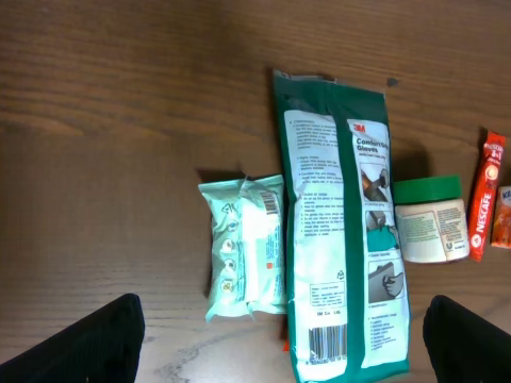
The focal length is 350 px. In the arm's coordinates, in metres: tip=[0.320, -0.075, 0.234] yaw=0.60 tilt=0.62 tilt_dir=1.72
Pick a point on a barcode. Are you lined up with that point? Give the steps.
Barcode: pixel (327, 336)
Going straight down, the gripper lands at: (205, 249)
Gap right in the picture ≈ 0.099 m
Gap up in the picture ≈ -0.070 m
Picture right, in the arm's axes = (cos(yaw), sin(yaw)) = (cos(0.60), sin(0.60)) = (0.825, 0.565)
Picture up, in the arm's axes = (-sin(yaw), cos(yaw)) = (-0.565, 0.825)
Move = gap right * picture right + gap up * picture up = 0.099 * (0.825, 0.565) + (-0.070) * (-0.565, 0.825) = (0.121, -0.002) m
Target = tip + move = (0.320, -0.075) + (0.121, -0.002) = (0.441, -0.077) m
Length of the move = sqrt(0.121^2 + (-0.002)^2) = 0.121 m
Lined up (within 0.02 m)? 0.121 >= 0.02, so no
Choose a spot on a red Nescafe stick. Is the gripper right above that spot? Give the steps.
Red Nescafe stick: pixel (493, 148)
Going straight down, the gripper lands at: (205, 249)
Gap right in the picture ≈ 0.332 m
Gap up in the picture ≈ 0.117 m
Picture right, in the arm's axes = (cos(yaw), sin(yaw)) = (cos(0.60), sin(0.60)) = (0.825, 0.565)
Picture up, in the arm's axes = (-sin(yaw), cos(yaw)) = (-0.565, 0.825)
Move = gap right * picture right + gap up * picture up = 0.332 * (0.825, 0.565) + 0.117 * (-0.565, 0.825) = (0.208, 0.284) m
Target = tip + move = (0.320, -0.075) + (0.208, 0.284) = (0.528, 0.209) m
Length of the move = sqrt(0.208^2 + 0.284^2) = 0.352 m
Lined up (within 0.02 m)? 0.352 >= 0.02, so no
